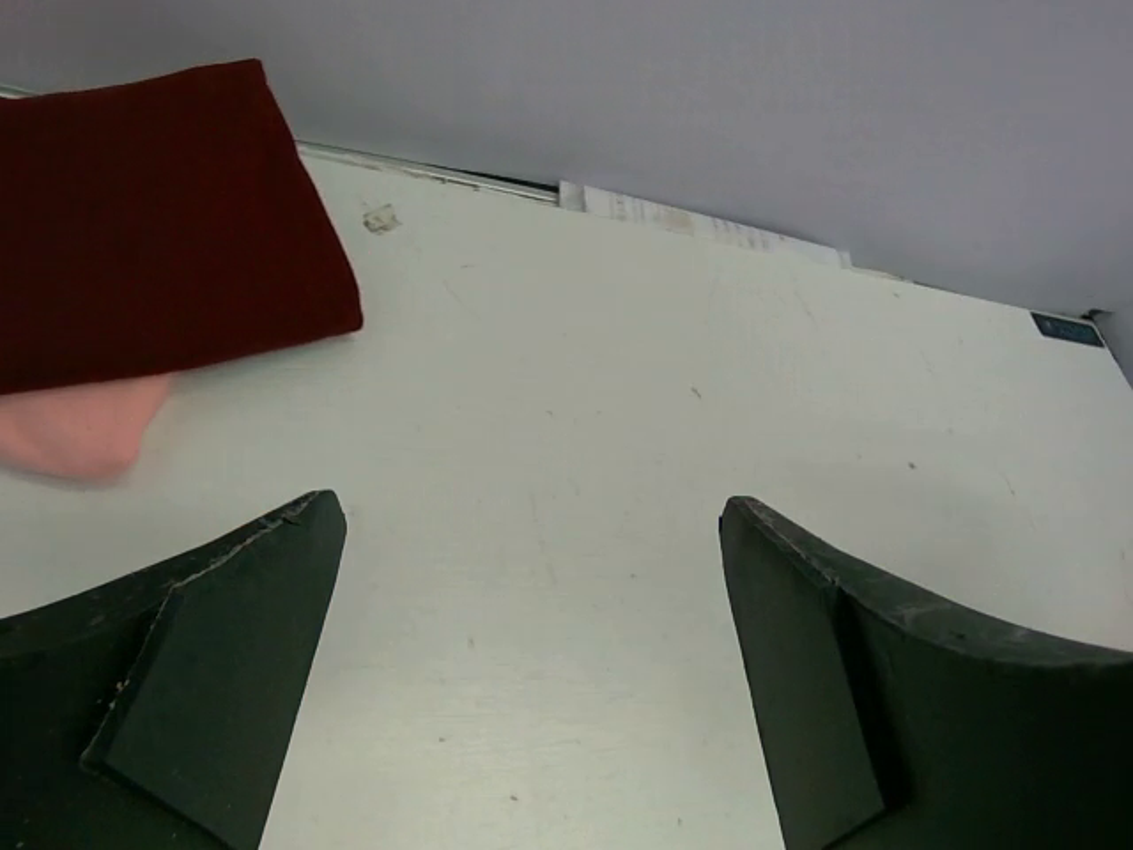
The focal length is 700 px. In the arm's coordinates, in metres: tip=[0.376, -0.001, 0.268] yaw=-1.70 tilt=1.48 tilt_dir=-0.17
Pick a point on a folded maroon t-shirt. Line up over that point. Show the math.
Folded maroon t-shirt: pixel (151, 222)
Going straight down, the gripper lands at: (367, 725)
Gap right in the image ≈ -0.165 m
Gap up in the image ≈ 0.245 m
Image right, in the arm's axes = (cos(yaw), sin(yaw)) = (cos(-1.70), sin(-1.70)) = (-0.129, -0.992)
Image up, in the arm's axes = (-sin(yaw), cos(yaw)) = (0.992, -0.129)
Move = gap right · image right + gap up · image up = -0.165 · (-0.129, -0.992) + 0.245 · (0.992, -0.129) = (0.264, 0.132) m
Goal = tip + move = (0.376, -0.001) + (0.264, 0.132) = (0.640, 0.131) m
Distance to move = √(0.264² + 0.132²) = 0.295 m
Lined up already (within 0.02 m)? 0.295 ≥ 0.02, so no
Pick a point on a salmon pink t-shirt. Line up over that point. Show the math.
Salmon pink t-shirt: pixel (80, 425)
Going straight down, the gripper lands at: (367, 725)
Gap right in the image ≈ -0.164 m
Gap up in the image ≈ 0.124 m
Image right, in the arm's axes = (cos(yaw), sin(yaw)) = (cos(-1.70), sin(-1.70)) = (-0.129, -0.992)
Image up, in the arm's axes = (-sin(yaw), cos(yaw)) = (0.992, -0.129)
Move = gap right · image right + gap up · image up = -0.164 · (-0.129, -0.992) + 0.124 · (0.992, -0.129) = (0.144, 0.147) m
Goal = tip + move = (0.376, -0.001) + (0.144, 0.147) = (0.520, 0.146) m
Distance to move = √(0.144² + 0.147²) = 0.206 m
Lined up already (within 0.02 m)? 0.206 ≥ 0.02, so no
